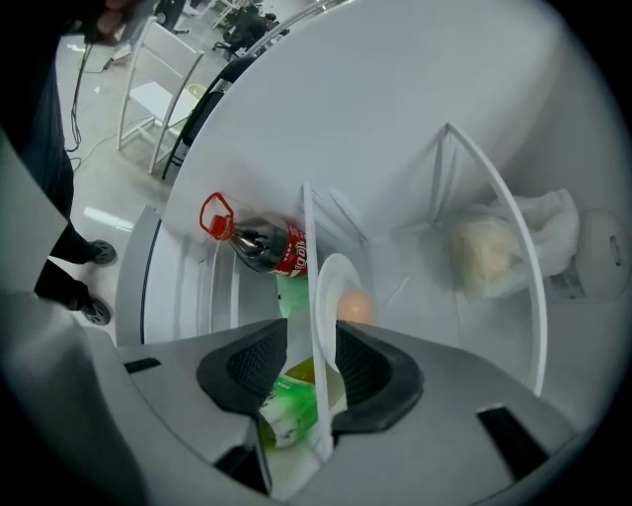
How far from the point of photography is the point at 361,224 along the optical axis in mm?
331

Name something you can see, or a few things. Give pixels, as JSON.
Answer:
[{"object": "bag", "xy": [514, 237]}]

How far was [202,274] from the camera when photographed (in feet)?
0.88

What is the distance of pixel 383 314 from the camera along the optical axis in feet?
1.14

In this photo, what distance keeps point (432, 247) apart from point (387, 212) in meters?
0.16

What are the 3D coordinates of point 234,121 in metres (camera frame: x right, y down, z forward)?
(-0.081, -0.129, 0.112)

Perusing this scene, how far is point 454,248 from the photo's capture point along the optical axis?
9.97 inches

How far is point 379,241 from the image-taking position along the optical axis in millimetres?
399

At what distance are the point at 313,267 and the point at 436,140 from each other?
8.72 inches

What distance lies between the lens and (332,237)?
1.238 feet

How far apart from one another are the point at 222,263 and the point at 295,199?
175mm

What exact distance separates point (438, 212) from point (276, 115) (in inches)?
14.36

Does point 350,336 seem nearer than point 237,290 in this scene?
Yes

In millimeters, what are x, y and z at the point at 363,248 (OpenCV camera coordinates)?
(139, -3, 417)

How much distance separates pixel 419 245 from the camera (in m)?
0.34

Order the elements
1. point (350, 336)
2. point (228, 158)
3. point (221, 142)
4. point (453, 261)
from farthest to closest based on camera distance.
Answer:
point (453, 261) > point (228, 158) > point (221, 142) > point (350, 336)

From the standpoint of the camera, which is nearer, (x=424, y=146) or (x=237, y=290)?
(x=424, y=146)

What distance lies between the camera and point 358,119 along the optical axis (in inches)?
4.80
